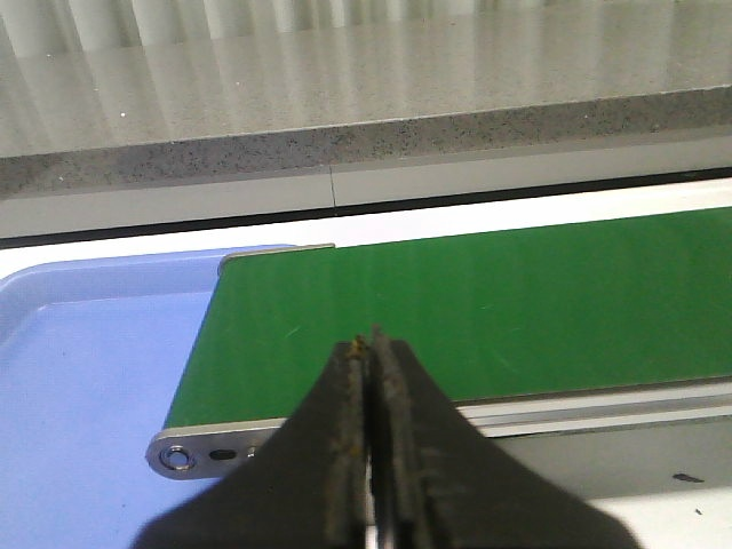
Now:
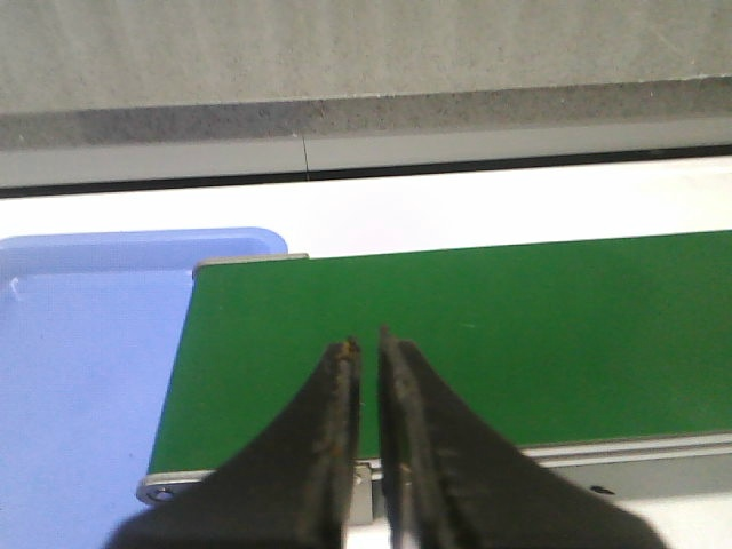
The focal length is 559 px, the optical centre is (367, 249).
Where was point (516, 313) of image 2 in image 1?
[558, 283]
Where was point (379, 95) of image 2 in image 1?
[402, 120]
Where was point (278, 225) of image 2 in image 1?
hidden
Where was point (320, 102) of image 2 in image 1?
[345, 128]
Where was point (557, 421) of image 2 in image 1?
[616, 373]
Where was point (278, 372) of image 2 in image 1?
[303, 344]
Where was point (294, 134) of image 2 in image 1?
[321, 164]
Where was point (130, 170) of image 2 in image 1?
[163, 210]
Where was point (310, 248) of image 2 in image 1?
hidden
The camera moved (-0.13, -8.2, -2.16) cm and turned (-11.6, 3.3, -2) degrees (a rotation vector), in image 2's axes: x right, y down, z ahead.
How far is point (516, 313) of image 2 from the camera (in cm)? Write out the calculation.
In image 1: (558, 283)
Lens distortion: small
Without the rotation = (558, 283) rotated by (11.6, -3.3, 2) degrees = (525, 176)
Disparity in y = 176 - 313 = -137 px
Pixels from centre = 176 - 249 = -73 px
Depth = (focal length · move down - pixels from centre · move ahead) / disparity = (559 · (-8.2) - (-73) · (-2.16)) / (-137) = (-4583.8 - 157.68) / (-137) = -4741.48 / (-137) = 34.6 cm
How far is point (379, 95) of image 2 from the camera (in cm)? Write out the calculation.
In image 1: (402, 120)
Lens distortion: small
Without the rotation = (402, 120) rotated by (11.6, -3.3, 2) degrees = (378, -6)
Disparity in y = -6 - 95 = -101 px
Pixels from centre = -6 - 249 = -255 px
Depth = (focal length · move down - pixels from centre · move ahead) / disparity = (559 · (-8.2) - (-255) · (-2.16)) / (-101) = (-4583.8 - 550.8) / (-101) = -5134.6 / (-101) = 50.8 cm
